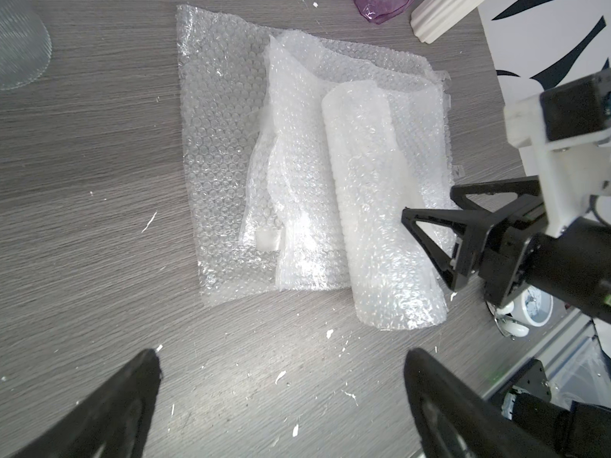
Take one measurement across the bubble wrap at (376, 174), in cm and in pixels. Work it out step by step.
True size: about 26.8 cm
Opposite edges: (359, 81), (404, 328)
Apparent size = sqrt((404 - 359)^2 + (328 - 81)^2) = 251 px
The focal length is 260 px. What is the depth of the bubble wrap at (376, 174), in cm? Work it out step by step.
Distance = focal length * true size / apparent size = 260 * 26.8 / 251 = 27.8 cm
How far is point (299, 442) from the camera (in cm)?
29.1
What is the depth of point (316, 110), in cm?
32.2
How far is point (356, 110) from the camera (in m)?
0.30
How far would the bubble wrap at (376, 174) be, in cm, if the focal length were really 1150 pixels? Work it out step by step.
Distance = focal length * true size / apparent size = 1150 * 26.8 / 251 = 122.8 cm
